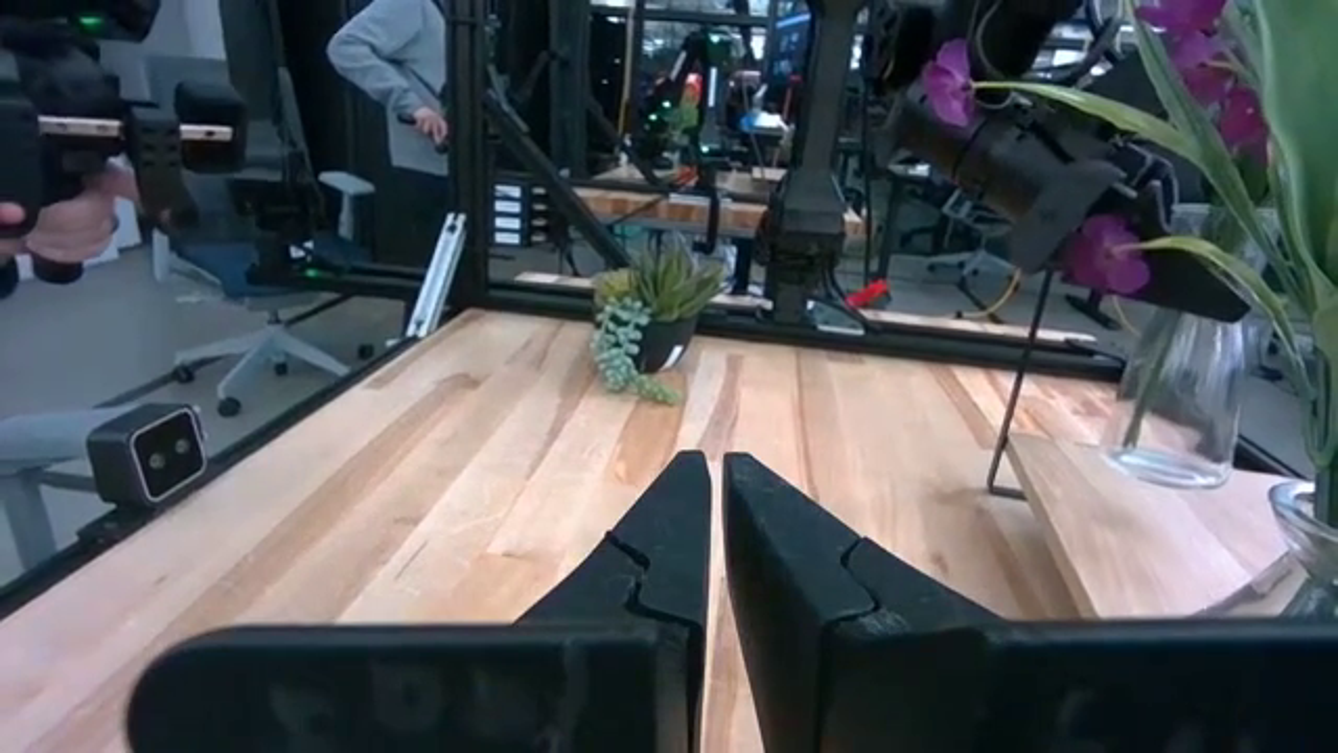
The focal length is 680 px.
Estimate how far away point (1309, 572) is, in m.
0.195
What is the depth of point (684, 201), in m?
1.688
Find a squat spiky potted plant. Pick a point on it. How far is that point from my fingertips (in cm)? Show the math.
Where the fingertips would meet: at (730, 486), depth ≈ 10.9 cm
Squat spiky potted plant: at (653, 295), depth ≈ 60.6 cm
Ahead = object depth - fingertip depth = 60.6 - 10.9 = 49.7 cm
Right of the fingertips ≈ -2.1 cm
Down from the fingertips ≈ -8.5 cm
Distance = sqrt(ahead^2 + right^2 + down^2) = sqrt(49.7^2 + (-2.1)^2 + (-8.5)^2) = 50.5 cm
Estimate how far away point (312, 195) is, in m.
0.803
